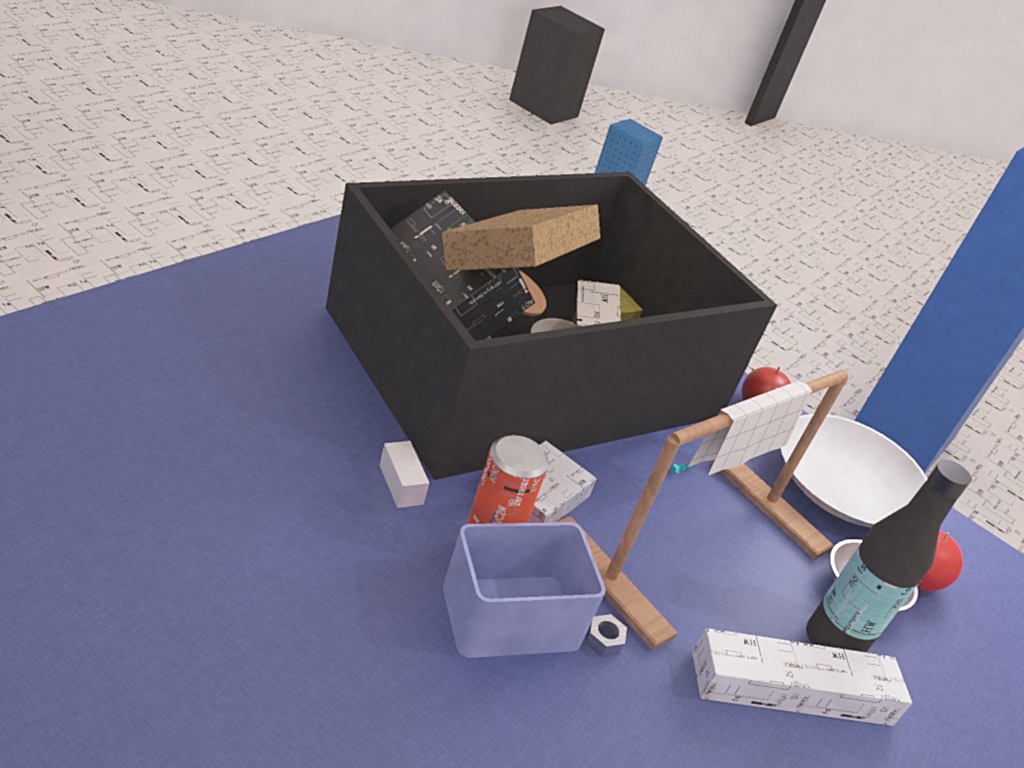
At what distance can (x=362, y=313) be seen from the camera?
3.628 ft

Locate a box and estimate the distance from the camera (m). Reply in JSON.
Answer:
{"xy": [520, 238], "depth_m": 0.962}

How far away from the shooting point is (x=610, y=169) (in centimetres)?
265.5

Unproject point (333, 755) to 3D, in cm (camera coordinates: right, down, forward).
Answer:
(-13.5, 28.2, 75.6)

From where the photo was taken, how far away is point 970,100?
403.2cm

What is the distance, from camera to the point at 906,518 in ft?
2.850

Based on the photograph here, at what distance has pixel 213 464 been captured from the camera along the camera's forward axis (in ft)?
3.138

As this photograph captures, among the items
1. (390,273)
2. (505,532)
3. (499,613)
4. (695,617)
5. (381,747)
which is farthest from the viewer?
(390,273)

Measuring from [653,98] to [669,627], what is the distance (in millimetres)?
3188

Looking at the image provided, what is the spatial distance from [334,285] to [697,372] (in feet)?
1.413

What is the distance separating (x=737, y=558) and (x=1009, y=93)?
3747 mm

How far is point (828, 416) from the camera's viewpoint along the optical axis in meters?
1.213

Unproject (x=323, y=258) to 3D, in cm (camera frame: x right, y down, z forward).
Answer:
(-24.2, -16.1, 127.8)

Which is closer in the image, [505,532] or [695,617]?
[505,532]

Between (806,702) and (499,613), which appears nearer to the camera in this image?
(499,613)

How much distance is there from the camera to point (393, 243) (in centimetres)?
102.1

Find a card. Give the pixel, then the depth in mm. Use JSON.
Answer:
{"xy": [597, 303], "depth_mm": 1247}

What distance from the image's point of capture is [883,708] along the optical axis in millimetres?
894

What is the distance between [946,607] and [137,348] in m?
0.900
